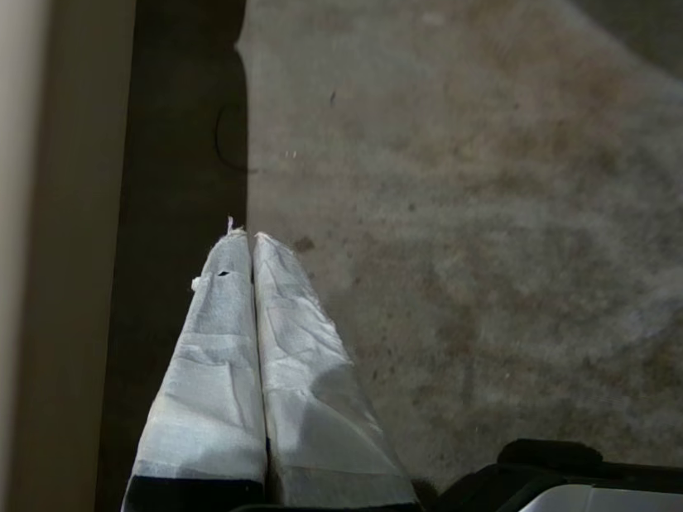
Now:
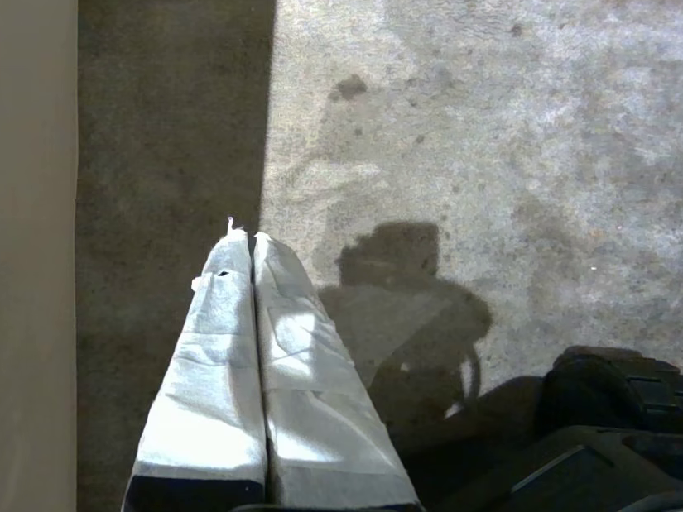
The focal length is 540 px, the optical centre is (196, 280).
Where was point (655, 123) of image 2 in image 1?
[521, 267]
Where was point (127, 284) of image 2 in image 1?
[136, 396]
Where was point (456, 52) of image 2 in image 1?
[374, 222]
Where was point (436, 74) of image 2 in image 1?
[362, 236]
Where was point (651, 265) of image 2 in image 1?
[551, 373]
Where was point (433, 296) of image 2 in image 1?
[387, 401]
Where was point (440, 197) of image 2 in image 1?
[379, 322]
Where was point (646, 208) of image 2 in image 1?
[534, 327]
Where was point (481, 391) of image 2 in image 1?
[441, 490]
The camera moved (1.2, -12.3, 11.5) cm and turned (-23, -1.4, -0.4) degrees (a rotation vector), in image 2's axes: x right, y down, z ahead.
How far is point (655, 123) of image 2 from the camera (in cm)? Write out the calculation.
Same point in image 1: (521, 267)
Lens distortion: small
Without the rotation = (521, 267) rotated by (23, 1.4, 0.4) degrees = (573, 36)
Disparity in y = 36 − 123 = -87 px
Pixels from centre = 36 − 280 = -244 px
Depth = (focal length × move down − pixels from centre × move ahead) ÷ disparity = (540 × (-12.3) − (-244) × 11.5) ÷ (-87) = (-6642 − (-2806)) ÷ (-87) = -3836 ÷ (-87) = 44.1 cm
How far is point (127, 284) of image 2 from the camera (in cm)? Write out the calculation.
Same point in image 1: (136, 396)
Lens distortion: small
Without the rotation = (136, 396) rotated by (23, 1.4, 0.4) degrees = (150, 176)
Disparity in y = 176 − 284 = -108 px
Pixels from centre = 176 − 280 = -104 px
Depth = (focal length × move down − pixels from centre × move ahead) ÷ disparity = (540 × (-12.3) − (-104) × 11.5) ÷ (-108) = (-6642 − (-1196)) ÷ (-108) = -5446 ÷ (-108) = 50.4 cm
